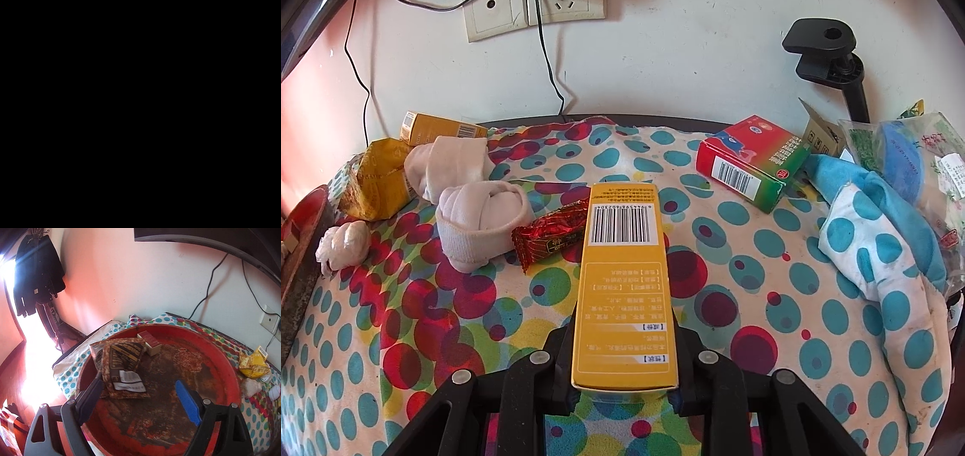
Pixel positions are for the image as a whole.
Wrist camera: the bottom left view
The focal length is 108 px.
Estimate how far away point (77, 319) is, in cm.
109.3
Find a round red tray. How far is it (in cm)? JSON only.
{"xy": [226, 361], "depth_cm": 18.6}
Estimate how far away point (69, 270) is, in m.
0.65
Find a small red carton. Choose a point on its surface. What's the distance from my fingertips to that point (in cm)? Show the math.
Where the fingertips would meet: pixel (138, 377), depth ≈ 13.1 cm
Small red carton: pixel (150, 342), depth ≈ 24.5 cm
Forward = object depth − fingertip depth = 24.5 − 13.1 = 11.4 cm
Right of the fingertips ≈ 2.7 cm
Down from the fingertips ≈ -5.0 cm
Distance = √(forward² + right² + down²) = √(11.4² + 2.7² + (-5.0)²) = 12.7 cm
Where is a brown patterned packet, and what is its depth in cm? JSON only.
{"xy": [121, 368], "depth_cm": 14.7}
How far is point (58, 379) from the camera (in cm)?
35.4
